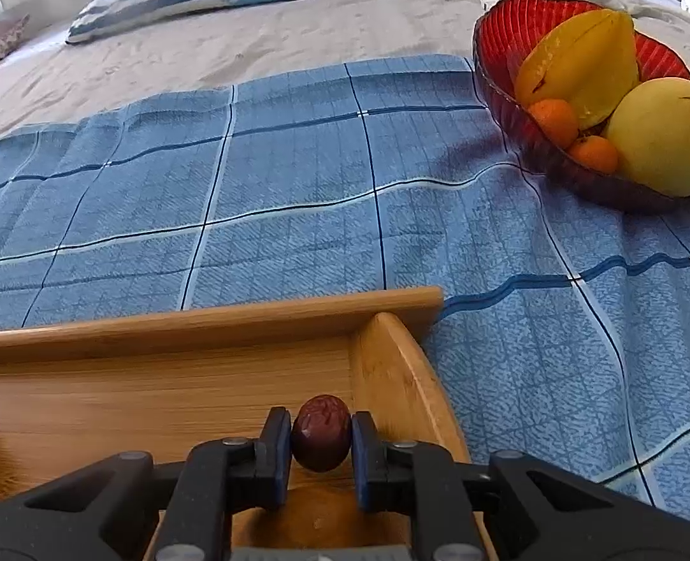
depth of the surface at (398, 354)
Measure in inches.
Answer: ~7.1 inches
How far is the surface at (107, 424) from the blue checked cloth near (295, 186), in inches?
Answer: ~7.5 inches
